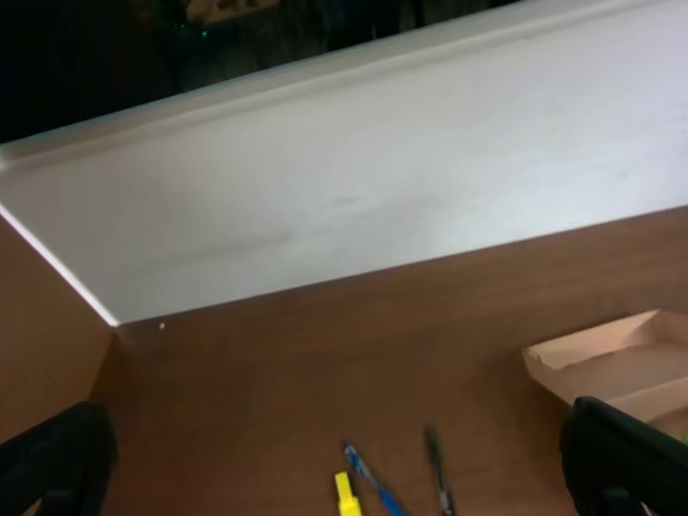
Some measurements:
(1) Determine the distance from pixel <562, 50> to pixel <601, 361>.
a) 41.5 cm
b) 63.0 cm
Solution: a) 41.5 cm
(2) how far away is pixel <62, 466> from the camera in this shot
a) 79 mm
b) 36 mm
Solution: a) 79 mm
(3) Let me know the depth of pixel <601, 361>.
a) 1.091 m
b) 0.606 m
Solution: b) 0.606 m
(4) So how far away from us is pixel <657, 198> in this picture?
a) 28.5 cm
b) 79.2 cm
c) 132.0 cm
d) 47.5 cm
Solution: b) 79.2 cm
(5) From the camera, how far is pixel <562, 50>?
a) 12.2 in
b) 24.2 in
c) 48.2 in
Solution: b) 24.2 in
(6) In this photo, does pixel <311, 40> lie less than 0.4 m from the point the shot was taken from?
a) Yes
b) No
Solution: b) No
